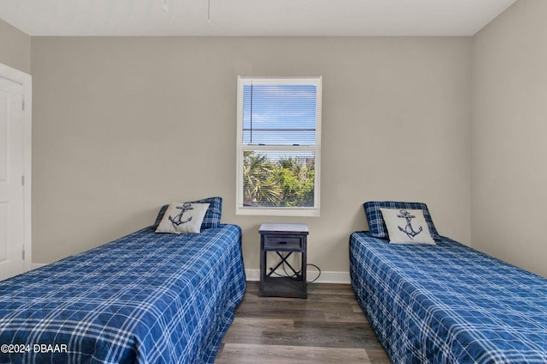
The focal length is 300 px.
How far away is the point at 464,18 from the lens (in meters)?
2.72

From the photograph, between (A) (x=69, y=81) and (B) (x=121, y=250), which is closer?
(B) (x=121, y=250)

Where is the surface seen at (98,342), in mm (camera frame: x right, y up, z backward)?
(-591, -541, -1000)

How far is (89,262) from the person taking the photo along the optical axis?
1714 millimetres

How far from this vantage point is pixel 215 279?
6.36 feet

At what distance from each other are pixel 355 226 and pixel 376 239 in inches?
15.3

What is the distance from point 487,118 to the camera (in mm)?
2778

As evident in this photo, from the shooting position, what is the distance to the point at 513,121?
2439 mm

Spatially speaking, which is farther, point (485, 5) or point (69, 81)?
point (69, 81)

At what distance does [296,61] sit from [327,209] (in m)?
1.59

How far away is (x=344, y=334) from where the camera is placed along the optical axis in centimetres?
206

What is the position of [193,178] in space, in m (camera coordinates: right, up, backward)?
(-0.85, 0.04, -3.14)

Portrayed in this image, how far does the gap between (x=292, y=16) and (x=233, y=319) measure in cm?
266

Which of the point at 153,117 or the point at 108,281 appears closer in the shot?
the point at 108,281

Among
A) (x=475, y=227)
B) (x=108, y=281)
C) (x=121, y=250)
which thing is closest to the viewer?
(x=108, y=281)

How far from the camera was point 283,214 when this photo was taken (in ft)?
10.3

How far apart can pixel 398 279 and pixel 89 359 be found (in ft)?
5.06

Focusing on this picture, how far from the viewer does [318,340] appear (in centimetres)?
198

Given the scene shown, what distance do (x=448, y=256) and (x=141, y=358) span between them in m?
2.14

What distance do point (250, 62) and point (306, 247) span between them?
199cm

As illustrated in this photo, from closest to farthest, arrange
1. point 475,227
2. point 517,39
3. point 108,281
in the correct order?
point 108,281 < point 517,39 < point 475,227

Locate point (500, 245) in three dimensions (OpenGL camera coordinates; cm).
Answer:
(200, -56, -261)

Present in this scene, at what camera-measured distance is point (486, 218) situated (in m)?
2.79
